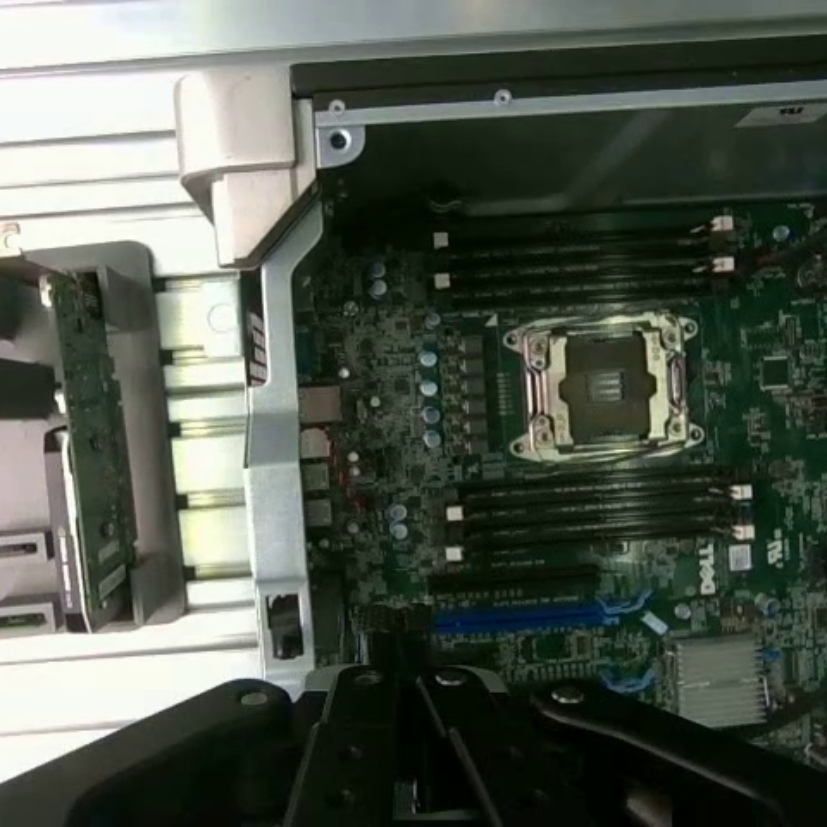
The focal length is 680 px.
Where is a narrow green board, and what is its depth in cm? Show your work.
Pixel: (90, 431)
Opposite edges: (73, 274), (114, 620)
Apparent span = √((114 − 73)² + (620 − 274)²) = 348 px
Physical span ≈ 16.0 cm
Depth = focal length × physical span / apparent span = 680 × 16.0 / 348 = 31.3 cm
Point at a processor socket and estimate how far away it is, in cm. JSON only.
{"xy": [598, 388], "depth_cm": 35.0}
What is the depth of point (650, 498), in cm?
35.3
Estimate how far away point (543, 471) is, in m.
0.35
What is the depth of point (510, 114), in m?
0.20
